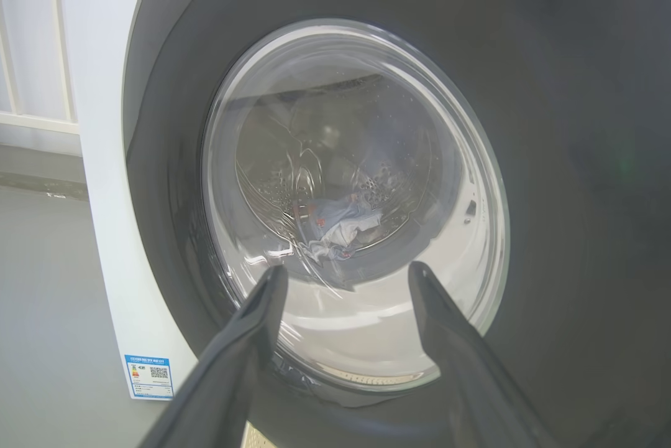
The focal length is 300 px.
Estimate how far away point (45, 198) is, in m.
0.945
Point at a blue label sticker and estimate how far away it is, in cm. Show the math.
Location: (148, 369)
Edges: (128, 377), (171, 377)
Size in pixels = 171 - 128 = 43 px
Actual size: about 6.8 cm
Depth = focal length * actual size / size in pixels = 300 * 6.8 / 43 = 47.4 cm
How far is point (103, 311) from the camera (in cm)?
65.7
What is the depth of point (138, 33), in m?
0.260
